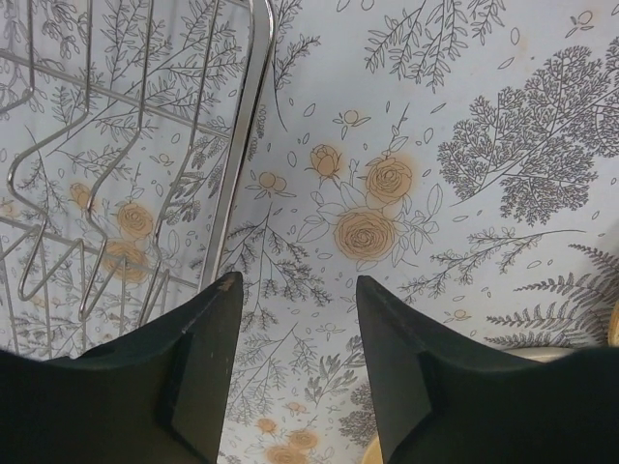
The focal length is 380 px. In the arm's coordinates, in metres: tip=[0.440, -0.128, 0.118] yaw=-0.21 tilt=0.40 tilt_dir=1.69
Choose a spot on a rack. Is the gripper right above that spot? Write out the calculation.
Rack: pixel (35, 275)
Spot straight below the gripper: (322, 189)
Gap right in the image ≈ -0.236 m
Gap up in the image ≈ -0.091 m
Image right, in the arm's axes = (cos(yaw), sin(yaw)) = (cos(-0.21), sin(-0.21)) = (0.978, -0.208)
Image up, in the arm's axes = (-sin(yaw), cos(yaw)) = (0.208, 0.978)
Move = gap right · image right + gap up · image up = -0.236 · (0.978, -0.208) + (-0.091) · (0.208, 0.978) = (-0.250, -0.040) m
Goal = tip + move = (0.440, -0.128) + (-0.250, -0.040) = (0.190, -0.168) m
Length of the move = √((-0.250)² + (-0.040)²) = 0.253 m
Lined up (within 0.02 m)? 0.253 ≥ 0.02, so no
